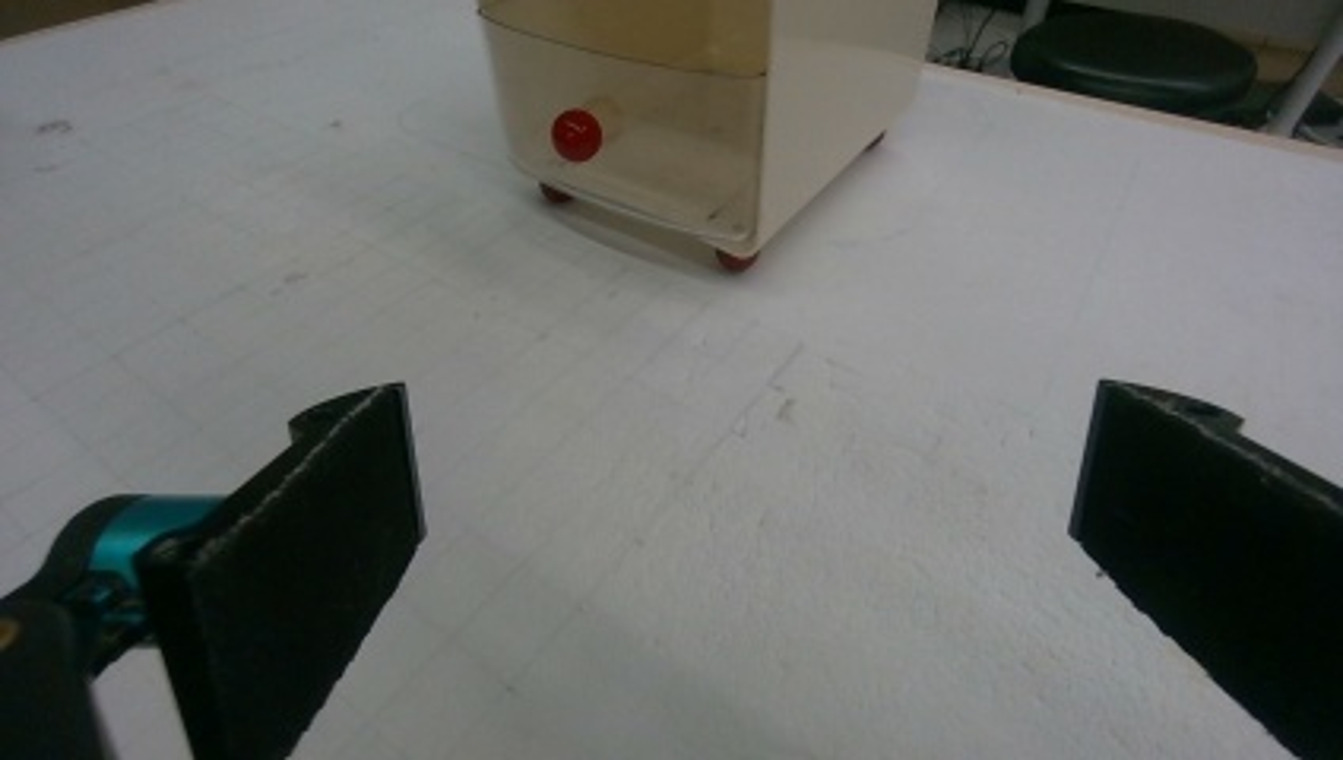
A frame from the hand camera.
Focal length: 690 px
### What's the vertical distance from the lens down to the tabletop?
Around 157mm.

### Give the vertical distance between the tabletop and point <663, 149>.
Around 51mm.

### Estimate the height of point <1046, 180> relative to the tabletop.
Around 0mm.

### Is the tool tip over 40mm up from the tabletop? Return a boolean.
True.

